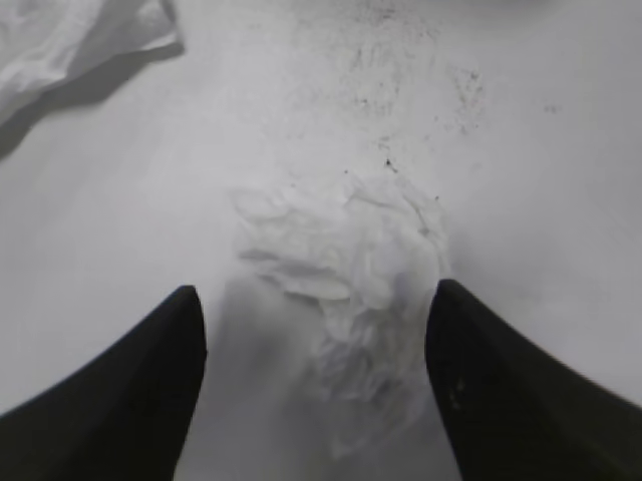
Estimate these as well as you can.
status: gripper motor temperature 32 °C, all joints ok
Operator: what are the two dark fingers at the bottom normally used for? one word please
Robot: gripping
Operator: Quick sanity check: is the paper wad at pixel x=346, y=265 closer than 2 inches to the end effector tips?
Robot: yes
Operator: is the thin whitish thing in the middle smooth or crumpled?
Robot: it's crumpled
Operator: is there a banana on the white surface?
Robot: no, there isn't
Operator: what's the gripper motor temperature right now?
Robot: 32 °C
